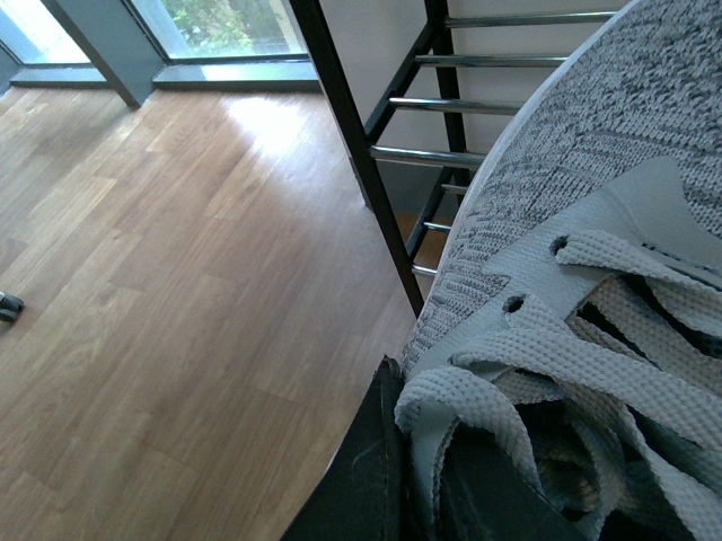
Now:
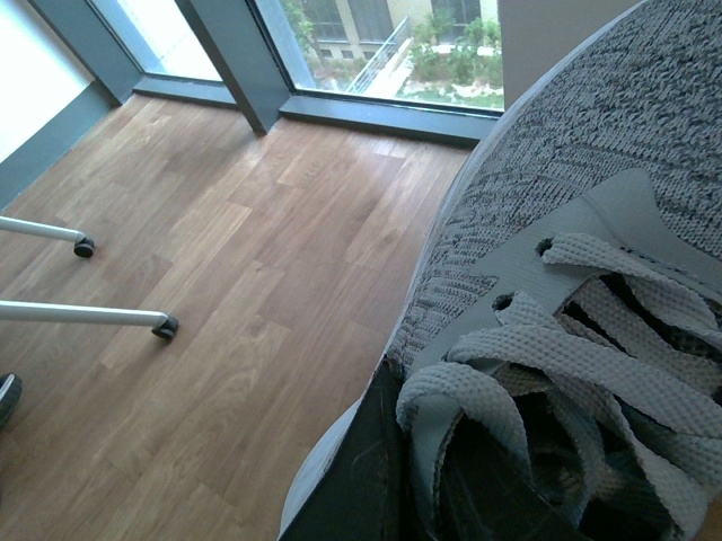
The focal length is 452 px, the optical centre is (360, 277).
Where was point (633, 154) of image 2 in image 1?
moved
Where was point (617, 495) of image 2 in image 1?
on the gripper
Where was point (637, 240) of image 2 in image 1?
moved
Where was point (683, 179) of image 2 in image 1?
moved
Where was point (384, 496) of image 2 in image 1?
on the gripper
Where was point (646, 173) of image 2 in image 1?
moved
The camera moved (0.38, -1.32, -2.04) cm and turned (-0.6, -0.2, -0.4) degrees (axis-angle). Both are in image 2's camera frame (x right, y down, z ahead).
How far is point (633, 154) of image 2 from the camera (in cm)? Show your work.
Same point in image 1: it moved, so can't triangulate
Estimated depth ≈ 9.3 cm
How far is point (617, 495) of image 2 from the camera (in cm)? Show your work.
Same point in image 1: it moves with the camera, so can't triangulate
Estimated depth ≈ 8.5 cm
